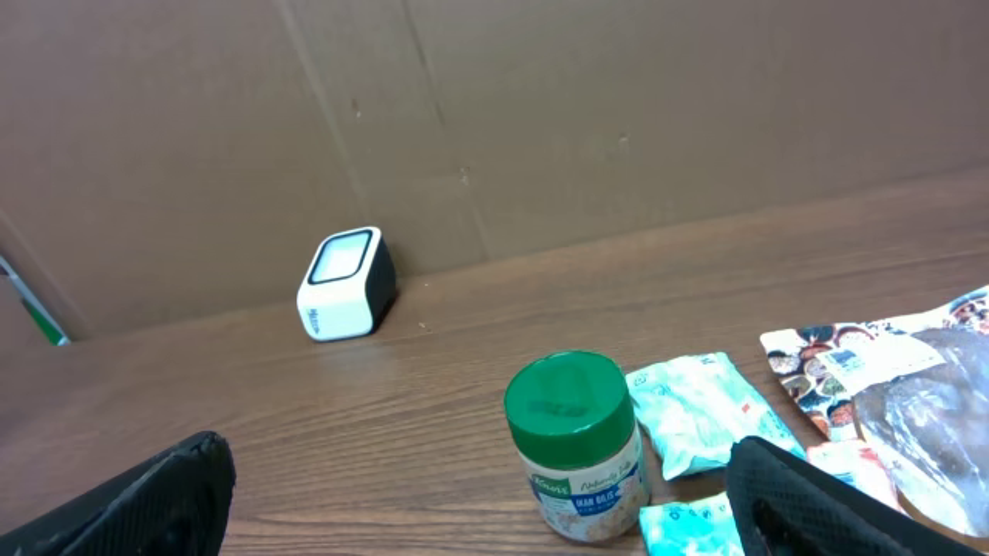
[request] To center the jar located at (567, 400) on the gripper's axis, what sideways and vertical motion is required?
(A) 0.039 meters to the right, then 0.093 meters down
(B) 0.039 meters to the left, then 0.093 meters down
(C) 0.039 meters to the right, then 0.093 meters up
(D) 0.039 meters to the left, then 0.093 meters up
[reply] (A)
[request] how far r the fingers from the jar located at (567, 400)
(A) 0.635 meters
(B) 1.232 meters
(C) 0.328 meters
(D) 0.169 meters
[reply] (D)
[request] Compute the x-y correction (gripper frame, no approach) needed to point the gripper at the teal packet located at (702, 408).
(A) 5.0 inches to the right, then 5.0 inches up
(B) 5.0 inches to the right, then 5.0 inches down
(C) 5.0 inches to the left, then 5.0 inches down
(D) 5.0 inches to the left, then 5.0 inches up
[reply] (B)
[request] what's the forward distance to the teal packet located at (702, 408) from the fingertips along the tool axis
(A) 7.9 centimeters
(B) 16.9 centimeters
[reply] (B)
